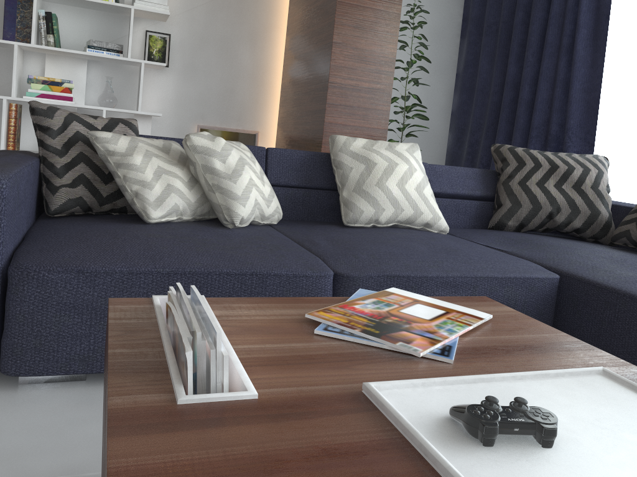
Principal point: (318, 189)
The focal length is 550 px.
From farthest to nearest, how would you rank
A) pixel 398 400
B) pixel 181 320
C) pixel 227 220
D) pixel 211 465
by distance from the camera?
pixel 227 220 → pixel 181 320 → pixel 398 400 → pixel 211 465

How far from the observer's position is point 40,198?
1949 mm

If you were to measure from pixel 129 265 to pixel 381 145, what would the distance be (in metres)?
1.39

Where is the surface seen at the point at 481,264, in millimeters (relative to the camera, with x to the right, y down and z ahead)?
(538, 250, 1817)

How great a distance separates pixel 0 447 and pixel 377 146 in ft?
5.79

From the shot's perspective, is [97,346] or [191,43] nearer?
[97,346]

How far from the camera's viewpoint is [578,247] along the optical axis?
7.13 ft

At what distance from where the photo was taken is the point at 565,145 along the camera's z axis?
3710mm

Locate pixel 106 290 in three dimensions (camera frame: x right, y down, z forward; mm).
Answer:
(-509, 242, 1317)

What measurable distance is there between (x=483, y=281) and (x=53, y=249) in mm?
1234

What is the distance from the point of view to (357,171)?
231 centimetres

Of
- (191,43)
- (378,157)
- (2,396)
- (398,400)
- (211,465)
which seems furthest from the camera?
(191,43)

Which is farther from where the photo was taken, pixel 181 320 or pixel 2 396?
pixel 2 396

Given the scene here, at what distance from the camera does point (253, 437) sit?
560 mm

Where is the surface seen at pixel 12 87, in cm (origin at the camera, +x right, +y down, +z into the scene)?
(-200, -67, 359)

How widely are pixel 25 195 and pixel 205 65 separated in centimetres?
292

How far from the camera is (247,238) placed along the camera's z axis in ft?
5.93

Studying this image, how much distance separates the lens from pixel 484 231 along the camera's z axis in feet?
8.46

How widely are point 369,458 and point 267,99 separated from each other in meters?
4.13

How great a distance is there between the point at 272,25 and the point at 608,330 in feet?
11.6

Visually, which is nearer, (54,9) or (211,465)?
(211,465)

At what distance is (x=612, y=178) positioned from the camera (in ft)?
11.3

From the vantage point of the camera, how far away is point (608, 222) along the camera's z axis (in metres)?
2.58
